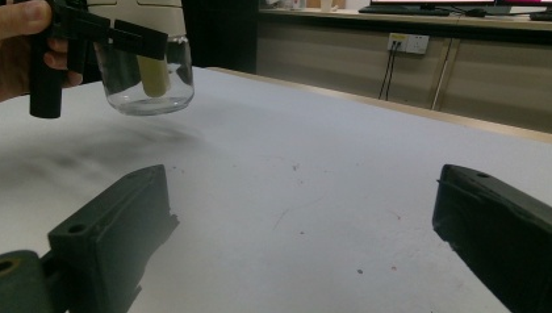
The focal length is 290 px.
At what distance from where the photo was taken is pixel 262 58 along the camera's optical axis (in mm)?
1746

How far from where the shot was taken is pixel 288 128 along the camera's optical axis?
1.174 ft

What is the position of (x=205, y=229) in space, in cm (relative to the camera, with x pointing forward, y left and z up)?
(20.5, 5.1, -5.2)

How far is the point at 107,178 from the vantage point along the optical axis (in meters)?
0.260

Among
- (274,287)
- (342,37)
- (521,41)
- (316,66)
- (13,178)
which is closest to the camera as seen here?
(274,287)

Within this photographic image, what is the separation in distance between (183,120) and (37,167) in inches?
6.32

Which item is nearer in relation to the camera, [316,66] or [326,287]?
[326,287]

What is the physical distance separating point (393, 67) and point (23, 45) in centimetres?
145.1

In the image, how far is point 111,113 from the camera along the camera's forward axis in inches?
15.61

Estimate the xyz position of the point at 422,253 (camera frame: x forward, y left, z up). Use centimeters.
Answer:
(18.8, -9.7, -6.4)

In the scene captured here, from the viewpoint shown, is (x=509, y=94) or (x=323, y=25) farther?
(x=323, y=25)

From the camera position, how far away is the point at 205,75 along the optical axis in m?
0.575

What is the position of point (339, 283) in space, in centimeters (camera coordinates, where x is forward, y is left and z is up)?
(16.8, -3.8, -7.5)

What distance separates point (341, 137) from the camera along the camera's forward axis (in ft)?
1.106

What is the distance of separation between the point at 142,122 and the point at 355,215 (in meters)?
0.292

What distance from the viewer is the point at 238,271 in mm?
175

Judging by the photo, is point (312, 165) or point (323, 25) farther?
point (323, 25)

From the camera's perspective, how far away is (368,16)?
1345mm

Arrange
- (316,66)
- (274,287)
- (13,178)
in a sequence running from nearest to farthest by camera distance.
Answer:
(274,287)
(13,178)
(316,66)

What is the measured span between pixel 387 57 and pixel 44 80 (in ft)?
4.696

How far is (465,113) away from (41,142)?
1.557 m

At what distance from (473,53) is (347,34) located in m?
0.565

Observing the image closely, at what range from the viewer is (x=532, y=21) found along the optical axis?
1097mm
